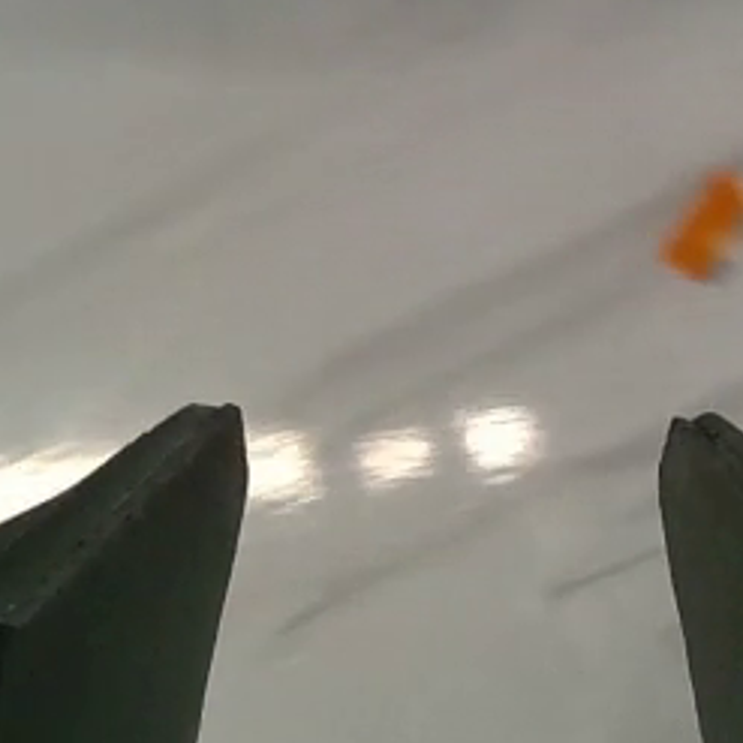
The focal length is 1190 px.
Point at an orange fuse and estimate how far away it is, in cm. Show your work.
Position in the image: (723, 209)
Opposite edges: (682, 271), (742, 181)
Apparent span = √((742 - 682)² + (271 - 181)²) = 108 px
Real span ≈ 1.9 cm
Distance = focal length · real span / apparent span = 1190 · 1.9 / 108 = 20.9 cm
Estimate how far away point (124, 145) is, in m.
0.190
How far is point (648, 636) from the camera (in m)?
0.246
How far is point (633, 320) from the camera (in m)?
0.218
